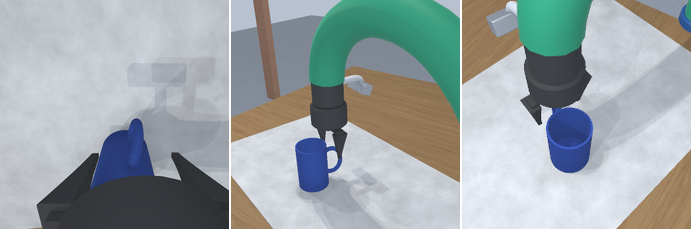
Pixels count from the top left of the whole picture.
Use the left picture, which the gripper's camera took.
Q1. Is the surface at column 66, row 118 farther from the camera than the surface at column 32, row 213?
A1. No

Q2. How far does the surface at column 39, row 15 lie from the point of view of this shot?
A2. The surface at column 39, row 15 sits about 18.1 cm away.

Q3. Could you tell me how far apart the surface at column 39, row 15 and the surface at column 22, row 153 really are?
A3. Approximately 19.2 cm.

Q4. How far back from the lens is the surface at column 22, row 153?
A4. Around 24.3 cm.

